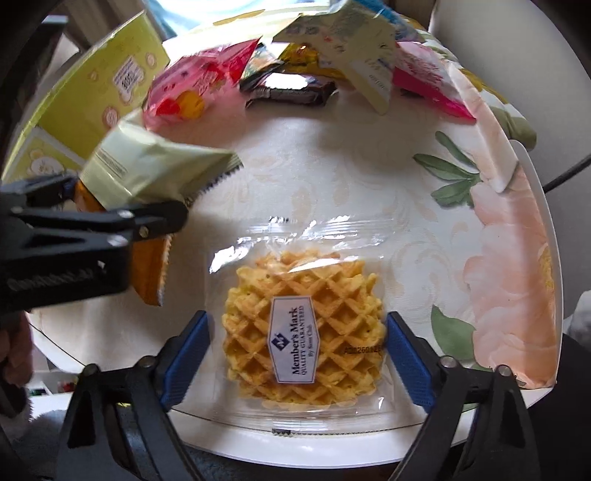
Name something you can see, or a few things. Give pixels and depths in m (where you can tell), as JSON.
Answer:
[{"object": "clear-wrapped waffle", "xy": [306, 329]}, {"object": "floral tablecloth", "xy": [369, 185], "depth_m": 0.126}]

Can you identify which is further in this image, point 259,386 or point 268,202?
point 268,202

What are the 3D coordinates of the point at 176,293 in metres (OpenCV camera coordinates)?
(-0.071, 0.024, 0.120)

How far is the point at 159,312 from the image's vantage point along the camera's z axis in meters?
0.117

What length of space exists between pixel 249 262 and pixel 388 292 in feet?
0.249

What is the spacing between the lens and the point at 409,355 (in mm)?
73

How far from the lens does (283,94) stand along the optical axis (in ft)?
0.497

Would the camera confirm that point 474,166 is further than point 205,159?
Yes

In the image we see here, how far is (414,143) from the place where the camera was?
13.1cm

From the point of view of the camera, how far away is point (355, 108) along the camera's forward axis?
5.64 inches

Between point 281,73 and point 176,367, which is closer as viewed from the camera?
point 176,367

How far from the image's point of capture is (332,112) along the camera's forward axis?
144 mm

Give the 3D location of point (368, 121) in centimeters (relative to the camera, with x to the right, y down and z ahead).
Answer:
(5.3, -9.5, 13.9)

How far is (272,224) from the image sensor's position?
12.6 centimetres

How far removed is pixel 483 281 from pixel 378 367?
0.285 ft

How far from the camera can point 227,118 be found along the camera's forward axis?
6.05 inches

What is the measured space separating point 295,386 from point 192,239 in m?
0.101

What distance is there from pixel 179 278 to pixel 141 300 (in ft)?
0.114
